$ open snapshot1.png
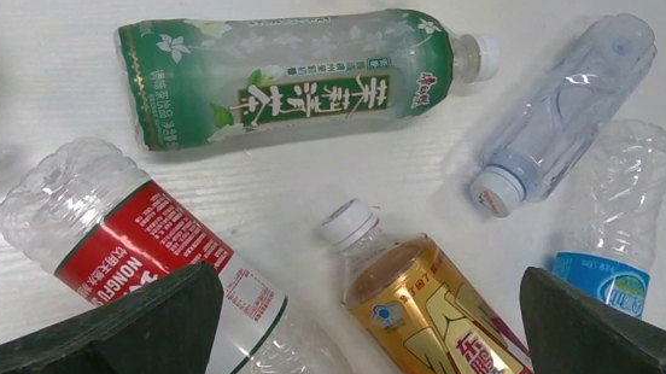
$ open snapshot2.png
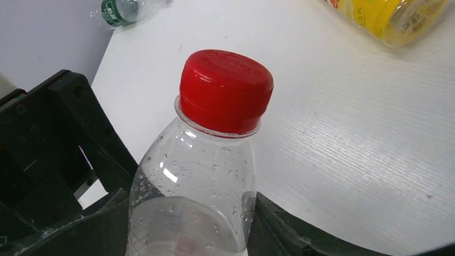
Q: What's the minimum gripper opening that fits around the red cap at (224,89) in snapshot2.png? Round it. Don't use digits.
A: three centimetres
